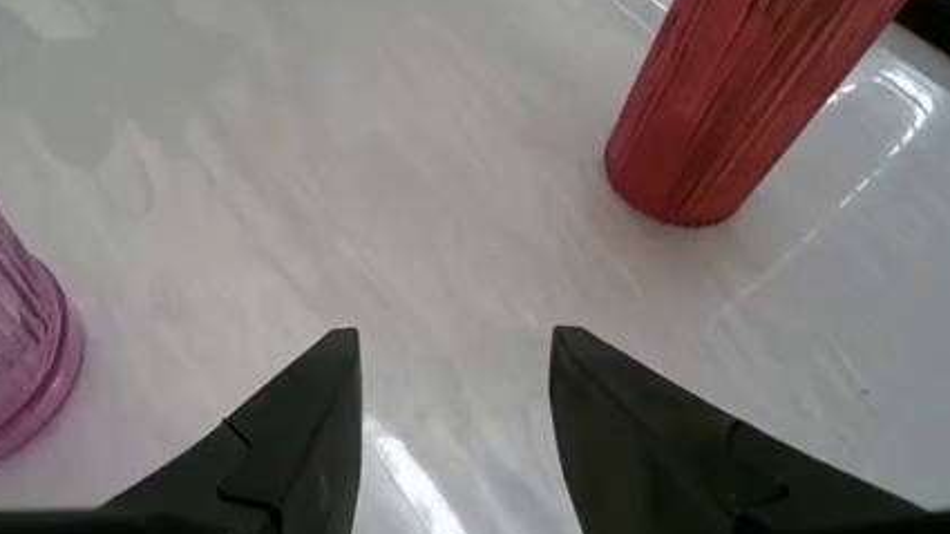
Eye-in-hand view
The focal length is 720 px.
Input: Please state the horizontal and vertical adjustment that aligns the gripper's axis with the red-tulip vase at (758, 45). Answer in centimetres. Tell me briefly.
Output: Go 8.7 cm right and 3.7 cm up.
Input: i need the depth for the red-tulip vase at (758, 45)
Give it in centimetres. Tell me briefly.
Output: Roughly 19.0 cm from the viewpoint.
